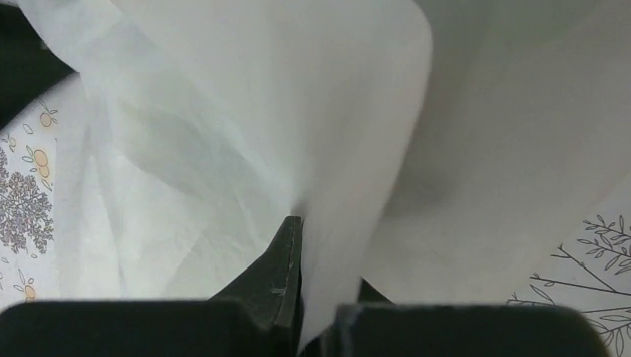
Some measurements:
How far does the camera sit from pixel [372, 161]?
16.4 centimeters
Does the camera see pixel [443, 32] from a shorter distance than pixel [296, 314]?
nope
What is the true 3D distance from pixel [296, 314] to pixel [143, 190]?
16.0 centimeters
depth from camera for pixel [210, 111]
18.3 centimeters
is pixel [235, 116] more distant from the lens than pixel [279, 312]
yep
